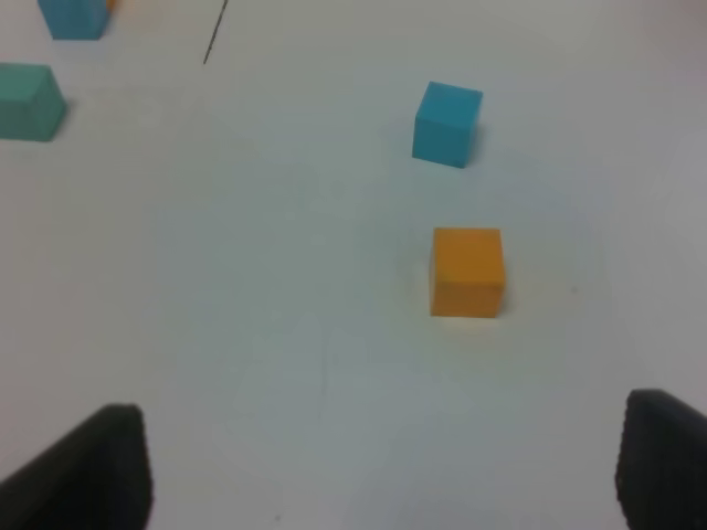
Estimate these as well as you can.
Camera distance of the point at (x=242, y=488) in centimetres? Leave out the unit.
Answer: 35.4
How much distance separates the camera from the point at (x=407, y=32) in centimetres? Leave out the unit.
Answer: 60.3
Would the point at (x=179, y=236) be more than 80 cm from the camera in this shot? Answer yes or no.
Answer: No
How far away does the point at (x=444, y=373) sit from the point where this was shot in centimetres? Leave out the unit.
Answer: 39.6
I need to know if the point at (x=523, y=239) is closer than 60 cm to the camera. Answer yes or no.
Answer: Yes
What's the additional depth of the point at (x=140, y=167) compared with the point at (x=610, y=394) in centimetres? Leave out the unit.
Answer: 11.2
